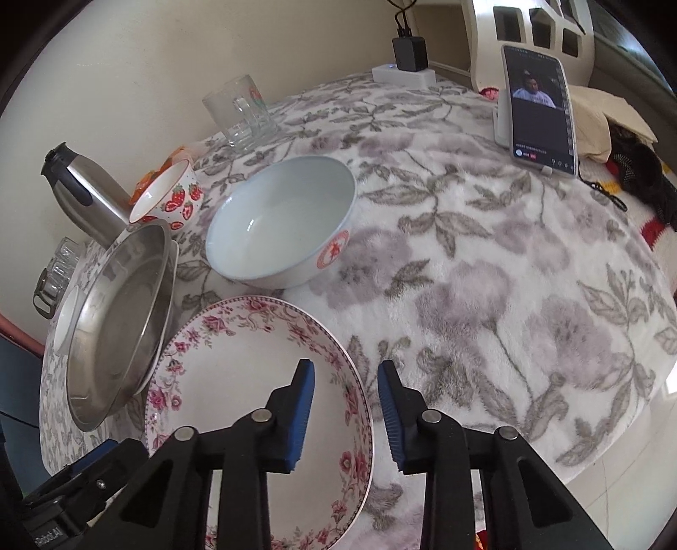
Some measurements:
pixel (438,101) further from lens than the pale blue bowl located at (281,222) yes
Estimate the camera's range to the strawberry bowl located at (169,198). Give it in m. 0.235
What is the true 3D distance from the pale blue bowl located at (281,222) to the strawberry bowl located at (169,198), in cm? 16.5
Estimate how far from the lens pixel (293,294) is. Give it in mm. 187
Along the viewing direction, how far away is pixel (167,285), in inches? 6.4
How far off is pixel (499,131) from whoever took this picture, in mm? 186
